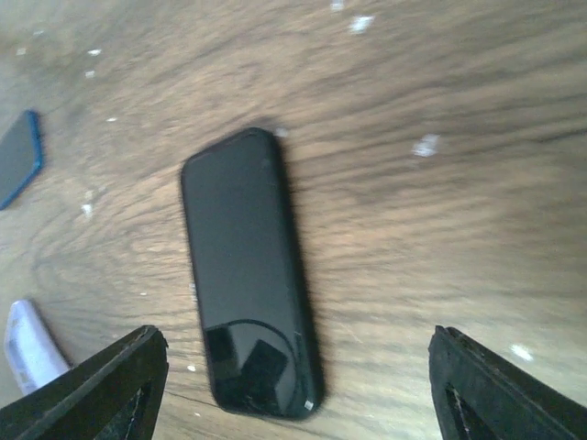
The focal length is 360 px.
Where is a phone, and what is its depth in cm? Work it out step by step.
Pixel: (251, 292)
Edges: (227, 138), (272, 416)
Span in pixels = √((272 - 227)² + (416 - 138)²) = 282 px
True span ≈ 15.0 cm
Depth = focal length × true span / span in pixels = 360 × 15.0 / 282 = 19.1 cm
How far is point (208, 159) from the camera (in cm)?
20.9
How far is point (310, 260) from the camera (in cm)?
18.2
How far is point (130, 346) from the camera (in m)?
0.079
